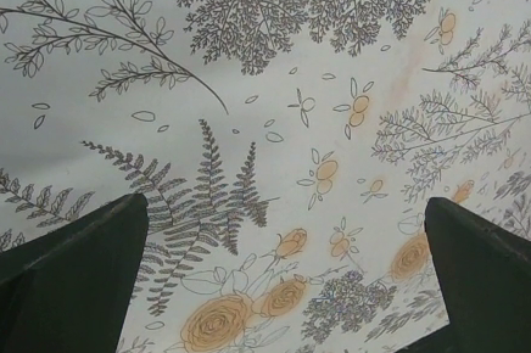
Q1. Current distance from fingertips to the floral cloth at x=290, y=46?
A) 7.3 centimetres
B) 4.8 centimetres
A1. A

